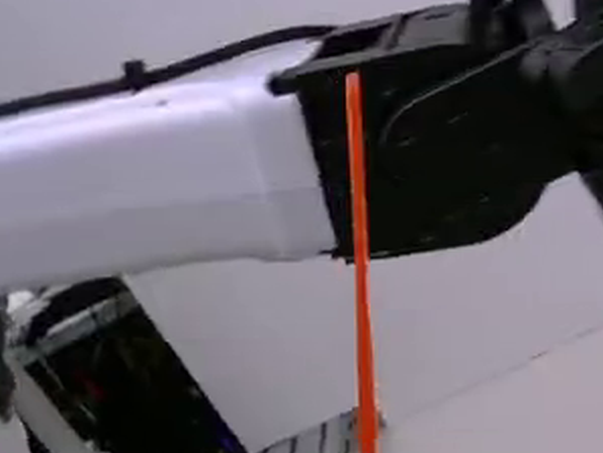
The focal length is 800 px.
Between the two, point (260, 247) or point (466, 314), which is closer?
point (260, 247)

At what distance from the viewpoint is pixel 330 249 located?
22.7cm

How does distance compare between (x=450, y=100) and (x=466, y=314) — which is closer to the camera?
(x=450, y=100)

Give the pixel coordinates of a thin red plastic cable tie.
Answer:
(363, 286)

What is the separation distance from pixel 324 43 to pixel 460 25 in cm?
4.5

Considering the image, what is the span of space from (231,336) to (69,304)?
1.075 meters

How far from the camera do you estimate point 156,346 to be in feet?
6.509

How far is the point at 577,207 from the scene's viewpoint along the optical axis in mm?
771

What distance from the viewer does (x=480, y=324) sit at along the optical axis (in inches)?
32.47

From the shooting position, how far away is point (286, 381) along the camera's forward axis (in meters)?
0.876

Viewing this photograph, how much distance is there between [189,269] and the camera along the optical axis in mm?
838

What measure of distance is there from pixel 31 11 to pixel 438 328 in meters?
0.505

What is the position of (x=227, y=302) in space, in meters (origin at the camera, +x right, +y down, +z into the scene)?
(-0.076, 0.080, 0.848)

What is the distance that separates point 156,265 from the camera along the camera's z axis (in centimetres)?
25.0

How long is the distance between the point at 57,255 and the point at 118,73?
555 mm

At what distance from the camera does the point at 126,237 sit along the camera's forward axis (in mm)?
246

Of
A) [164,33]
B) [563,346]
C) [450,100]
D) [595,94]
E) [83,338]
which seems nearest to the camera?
[595,94]

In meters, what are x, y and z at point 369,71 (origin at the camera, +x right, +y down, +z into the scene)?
(0.018, -0.039, 0.204)
